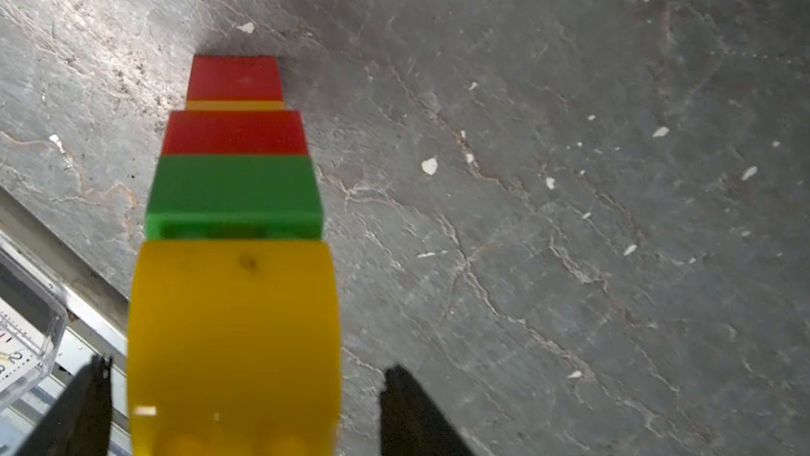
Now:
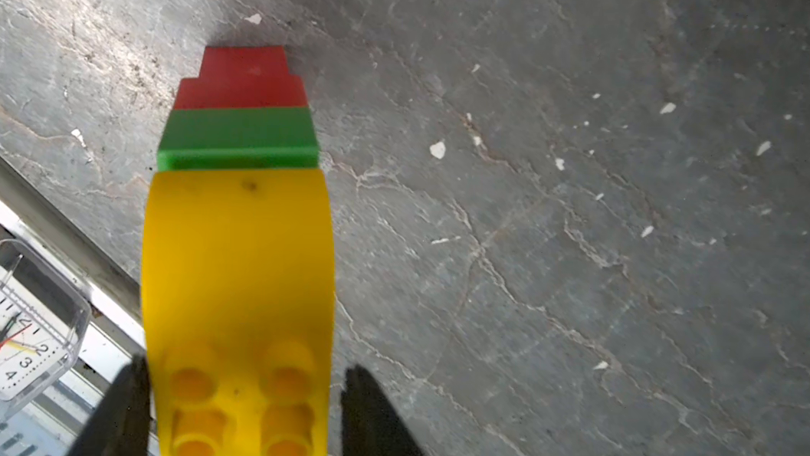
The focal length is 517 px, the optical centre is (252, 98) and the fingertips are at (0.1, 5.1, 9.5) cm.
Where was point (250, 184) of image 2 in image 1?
[248, 260]
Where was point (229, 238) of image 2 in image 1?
[225, 322]
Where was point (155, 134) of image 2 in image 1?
[140, 145]
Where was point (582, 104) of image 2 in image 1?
[576, 125]
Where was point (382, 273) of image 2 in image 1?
[367, 285]
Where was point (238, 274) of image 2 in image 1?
[234, 362]
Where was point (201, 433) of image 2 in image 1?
out of view
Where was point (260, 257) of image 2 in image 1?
[259, 344]
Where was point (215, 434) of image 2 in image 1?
out of view
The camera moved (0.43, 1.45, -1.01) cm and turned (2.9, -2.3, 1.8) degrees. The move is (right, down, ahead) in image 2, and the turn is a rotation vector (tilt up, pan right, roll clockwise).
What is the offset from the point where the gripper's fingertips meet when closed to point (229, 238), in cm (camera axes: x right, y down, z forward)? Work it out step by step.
Same point in image 1: (225, 322)
Lens distortion: small
Corrected for the turn = (225, 322) rotated by (-2.9, 2.3, -1.8) degrees = (253, 354)
Shift in y = 354 - 238 = 116 px
Pixels from centre = 354 - 98 = 256 px
Depth = (focal length × move down - pixels from centre × move ahead) / shift = (517 × 1.45 - 256 × (-1.01)) / 116 = (749.65 - (-258.56)) / 116 = 1008.21 / 116 = 8.7 cm
Right of the camera ≈ -0.4 cm
Down from the camera ≈ 2.2 cm
From the fingertips = (right, down, depth) - fingertips = (-0.4, 2.2, 8.7) - (0.1, 5.1, 9.5) = (-0.5, -2.9, -0.8) cm
Is that point where the fingertips would close? no
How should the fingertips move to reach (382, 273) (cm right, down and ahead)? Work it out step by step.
Same point in image 1: (367, 285)
Lens distortion: small
Corrected for the turn = (367, 285) rotated by (-2.9, 2.3, -1.8) degrees = (398, 313)
Shift in y = 313 - 273 = 40 px
Pixels from centre = 313 - 98 = 215 px
Depth = (focal length × move down - pixels from centre × move ahead) / shift = (517 × 1.45 - 215 × (-1.01)) / 40 = (749.65 - (-217.15)) / 40 = 966.8 / 40 = 24.2 cm
Right of the camera ≈ 6.1 cm
Down from the camera ≈ 7.7 cm
From the fingertips = (right, down, depth) - fingertips = (6.1, 7.7, 24.2) - (0.1, 5.1, 9.5) = (6.0, 2.6, 14.7) cm
Is that point where the fingertips would close? no
